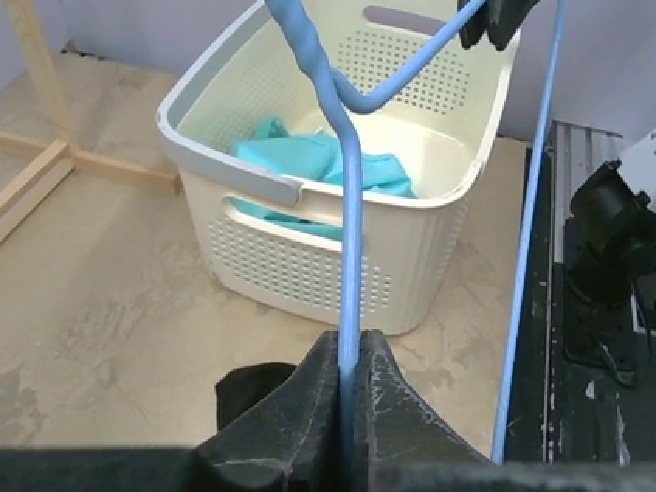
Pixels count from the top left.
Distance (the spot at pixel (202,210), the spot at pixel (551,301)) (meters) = 0.366
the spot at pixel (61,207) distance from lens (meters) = 0.697
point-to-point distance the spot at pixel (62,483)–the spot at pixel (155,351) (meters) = 0.565
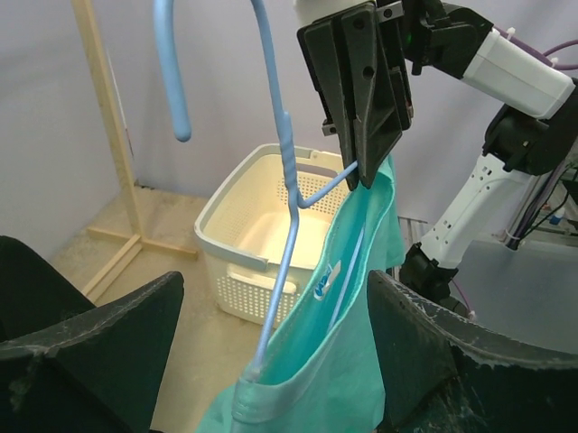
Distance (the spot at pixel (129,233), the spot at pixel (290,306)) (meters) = 0.474
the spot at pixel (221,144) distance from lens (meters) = 0.915
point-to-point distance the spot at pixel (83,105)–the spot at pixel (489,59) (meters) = 0.804
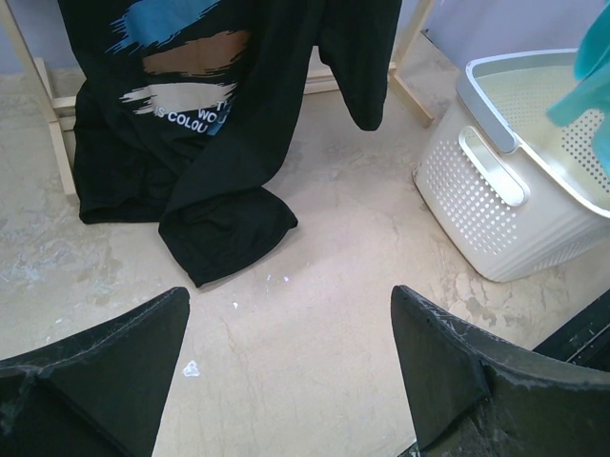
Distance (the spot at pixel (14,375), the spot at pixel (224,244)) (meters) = 0.403
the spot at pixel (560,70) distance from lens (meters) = 0.588
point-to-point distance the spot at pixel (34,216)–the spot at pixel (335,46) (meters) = 0.398
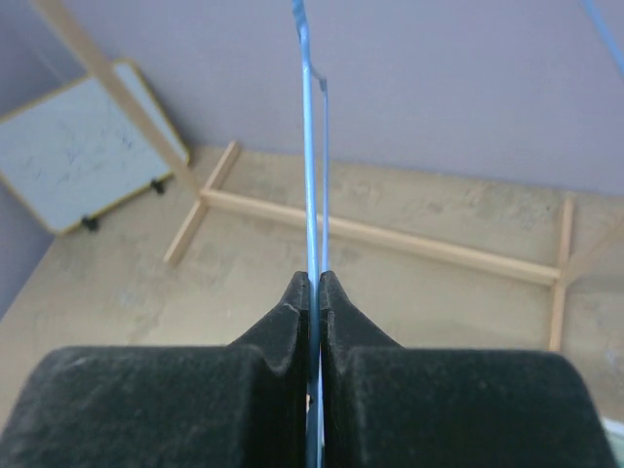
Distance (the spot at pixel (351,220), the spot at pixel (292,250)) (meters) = 0.111
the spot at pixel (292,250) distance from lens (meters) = 0.640
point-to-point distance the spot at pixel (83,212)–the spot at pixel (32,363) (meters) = 0.276
